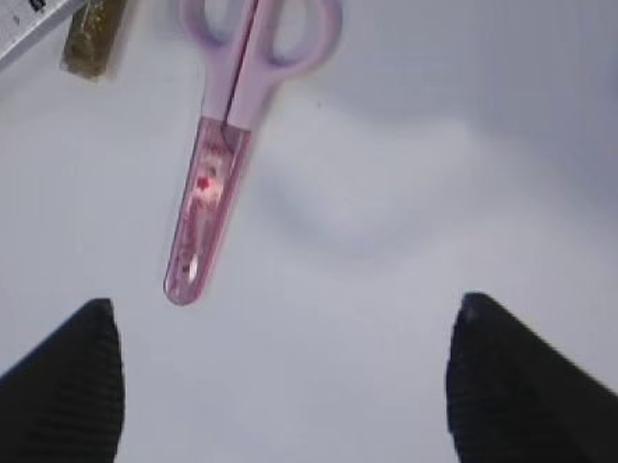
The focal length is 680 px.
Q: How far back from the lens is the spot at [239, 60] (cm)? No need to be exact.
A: roughly 23 cm
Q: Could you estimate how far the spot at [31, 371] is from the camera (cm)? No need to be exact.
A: roughly 9 cm
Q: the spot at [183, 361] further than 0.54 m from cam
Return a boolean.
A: false
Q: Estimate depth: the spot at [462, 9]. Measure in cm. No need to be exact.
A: roughly 21 cm
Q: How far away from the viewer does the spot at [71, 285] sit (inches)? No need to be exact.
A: roughly 10 in
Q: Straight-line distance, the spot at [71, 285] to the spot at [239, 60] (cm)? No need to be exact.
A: roughly 11 cm
